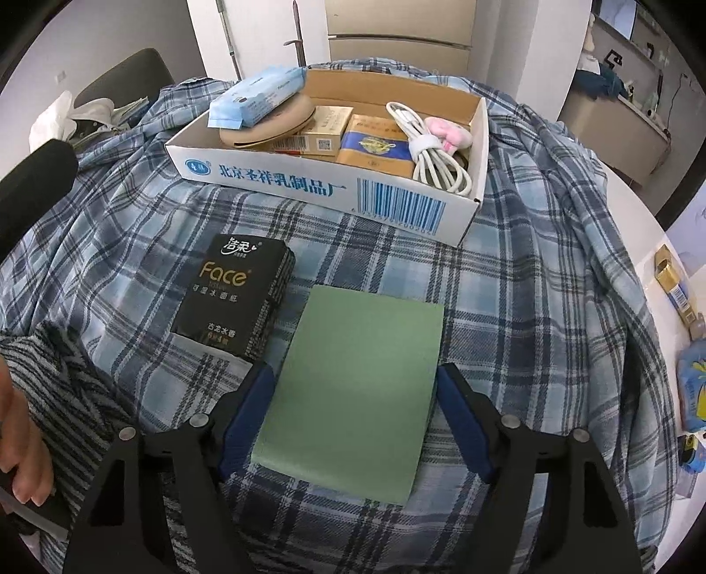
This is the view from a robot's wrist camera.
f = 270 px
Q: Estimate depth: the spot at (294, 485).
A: Roughly 9.8 cm.
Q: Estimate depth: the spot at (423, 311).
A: Roughly 13.3 cm.
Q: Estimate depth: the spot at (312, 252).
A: Roughly 15.6 cm.
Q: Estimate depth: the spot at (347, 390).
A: Roughly 11.6 cm.
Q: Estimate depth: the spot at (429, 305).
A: Roughly 13.5 cm.
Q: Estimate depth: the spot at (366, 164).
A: Roughly 16.3 cm.
